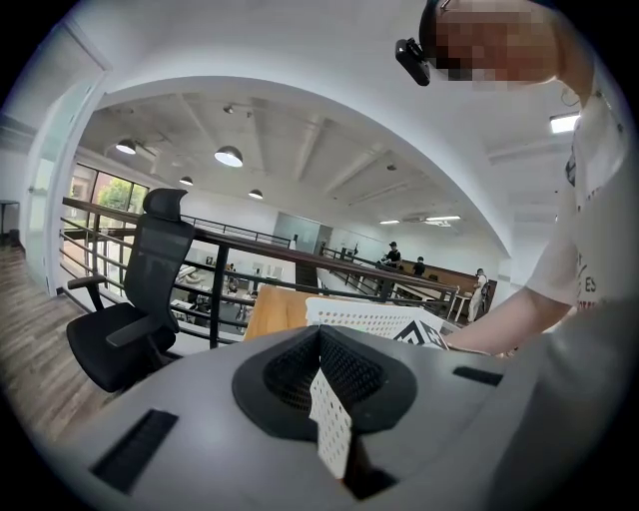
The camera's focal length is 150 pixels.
Along the camera's viewing axis, the spot at pixel (x=182, y=232) is 57 cm out.
The estimated distance from the spot at pixel (x=432, y=142) to the spot at pixel (x=415, y=184) is 287 cm.
The spot at pixel (x=415, y=184) has a depth from the camera of 344 cm.
